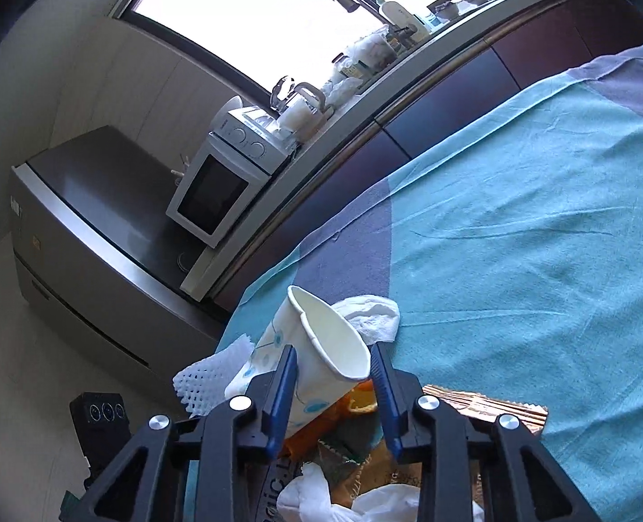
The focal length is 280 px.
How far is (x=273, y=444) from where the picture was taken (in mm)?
65

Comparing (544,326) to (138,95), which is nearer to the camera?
(544,326)

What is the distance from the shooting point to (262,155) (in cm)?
77.8

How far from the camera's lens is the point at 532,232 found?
0.408 feet

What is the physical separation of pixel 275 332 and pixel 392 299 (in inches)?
3.69

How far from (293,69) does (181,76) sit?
0.502 meters

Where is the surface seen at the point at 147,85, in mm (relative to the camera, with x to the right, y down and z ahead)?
(-827, -854, 903)

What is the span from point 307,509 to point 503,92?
0.724 metres

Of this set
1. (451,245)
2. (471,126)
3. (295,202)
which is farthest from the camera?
(295,202)

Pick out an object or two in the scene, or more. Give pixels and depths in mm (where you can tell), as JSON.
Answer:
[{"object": "steel fridge", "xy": [89, 252]}, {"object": "gold wrapper", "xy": [486, 407], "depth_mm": 88}, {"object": "microwave", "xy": [214, 190], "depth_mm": 847}]

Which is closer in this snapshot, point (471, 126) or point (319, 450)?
point (319, 450)

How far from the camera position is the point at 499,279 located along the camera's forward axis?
5.06 inches

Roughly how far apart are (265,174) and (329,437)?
78.5 cm

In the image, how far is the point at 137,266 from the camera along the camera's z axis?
760 mm

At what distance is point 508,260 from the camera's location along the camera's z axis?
130 mm

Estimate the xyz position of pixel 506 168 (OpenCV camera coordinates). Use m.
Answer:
(0.141, -0.076, 0.169)

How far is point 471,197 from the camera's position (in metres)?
0.186

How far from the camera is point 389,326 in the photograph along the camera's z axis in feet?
0.545
